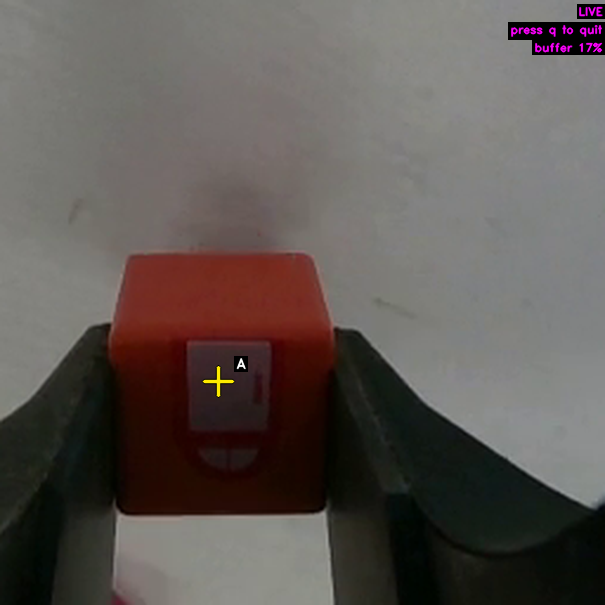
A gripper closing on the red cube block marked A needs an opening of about 2.7 cm.
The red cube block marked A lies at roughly 12.2 cm from the camera.
